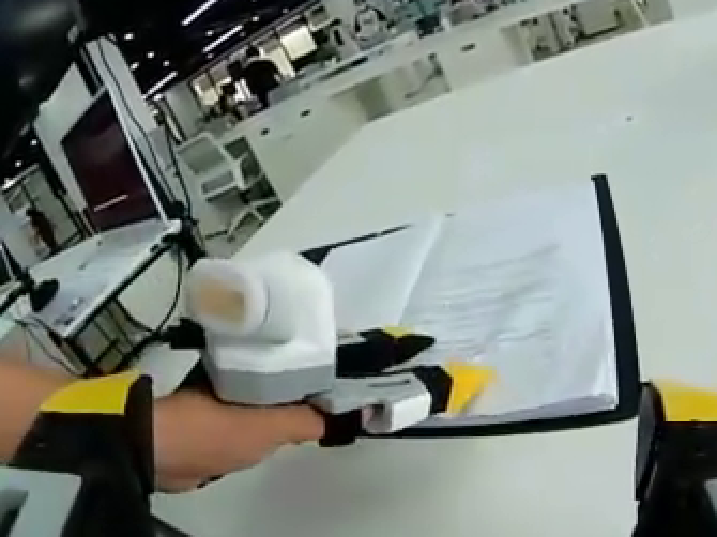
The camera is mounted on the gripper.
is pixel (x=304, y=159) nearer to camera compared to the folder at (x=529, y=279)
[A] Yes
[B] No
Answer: [B] No
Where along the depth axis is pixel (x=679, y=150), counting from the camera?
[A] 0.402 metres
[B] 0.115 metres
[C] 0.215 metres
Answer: [A] 0.402 metres
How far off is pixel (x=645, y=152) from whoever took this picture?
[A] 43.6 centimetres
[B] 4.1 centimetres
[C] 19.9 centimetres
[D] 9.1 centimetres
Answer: [A] 43.6 centimetres
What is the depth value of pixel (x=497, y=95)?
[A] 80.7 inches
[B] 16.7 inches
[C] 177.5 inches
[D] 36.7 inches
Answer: [D] 36.7 inches
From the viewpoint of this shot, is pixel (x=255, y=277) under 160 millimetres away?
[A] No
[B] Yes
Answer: [A] No
